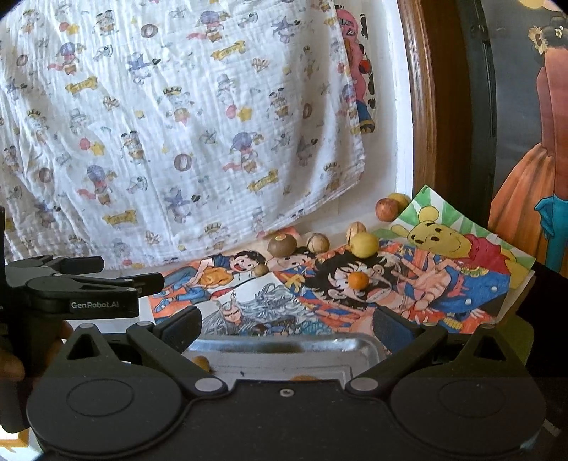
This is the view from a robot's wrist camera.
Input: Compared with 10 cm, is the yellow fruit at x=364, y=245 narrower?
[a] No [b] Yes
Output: b
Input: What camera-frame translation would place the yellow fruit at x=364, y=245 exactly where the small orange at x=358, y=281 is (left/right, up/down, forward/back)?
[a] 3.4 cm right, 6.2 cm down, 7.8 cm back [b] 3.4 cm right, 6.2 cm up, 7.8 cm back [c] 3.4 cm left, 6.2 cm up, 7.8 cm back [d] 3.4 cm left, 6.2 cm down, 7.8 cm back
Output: d
